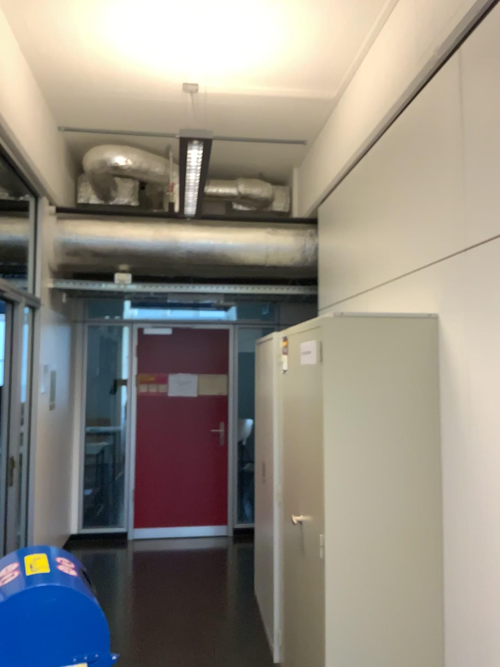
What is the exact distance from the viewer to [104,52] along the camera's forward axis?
3334 millimetres

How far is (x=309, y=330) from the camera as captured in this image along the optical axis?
8.95ft

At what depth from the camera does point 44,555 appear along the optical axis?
1651 mm

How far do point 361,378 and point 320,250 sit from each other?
2.37 meters

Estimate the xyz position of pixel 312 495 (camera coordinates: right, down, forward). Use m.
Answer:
(0.29, 0.77, 2.55)

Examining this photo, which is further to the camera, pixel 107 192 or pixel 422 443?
pixel 107 192

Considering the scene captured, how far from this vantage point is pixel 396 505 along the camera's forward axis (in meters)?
2.31

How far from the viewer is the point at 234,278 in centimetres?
480

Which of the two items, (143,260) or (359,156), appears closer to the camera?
(359,156)

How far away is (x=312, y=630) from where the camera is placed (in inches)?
97.5

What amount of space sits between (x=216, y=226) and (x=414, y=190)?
85.7 inches

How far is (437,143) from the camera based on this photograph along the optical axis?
2.40 meters

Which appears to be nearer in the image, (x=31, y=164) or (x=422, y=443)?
(x=422, y=443)

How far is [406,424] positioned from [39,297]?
2.69 meters

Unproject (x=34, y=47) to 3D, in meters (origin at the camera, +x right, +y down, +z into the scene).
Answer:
(-1.26, -1.63, 3.29)

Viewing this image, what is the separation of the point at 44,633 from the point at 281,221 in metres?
3.68

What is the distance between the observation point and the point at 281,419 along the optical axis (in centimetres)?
291

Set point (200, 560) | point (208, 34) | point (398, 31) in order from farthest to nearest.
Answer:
1. point (200, 560)
2. point (208, 34)
3. point (398, 31)

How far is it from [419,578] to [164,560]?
3110 mm

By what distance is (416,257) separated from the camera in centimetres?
261

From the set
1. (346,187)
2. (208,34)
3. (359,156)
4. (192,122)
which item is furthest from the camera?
(192,122)

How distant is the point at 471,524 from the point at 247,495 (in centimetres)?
292

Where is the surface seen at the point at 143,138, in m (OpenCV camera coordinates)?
(-0.85, -1.51, 4.51)
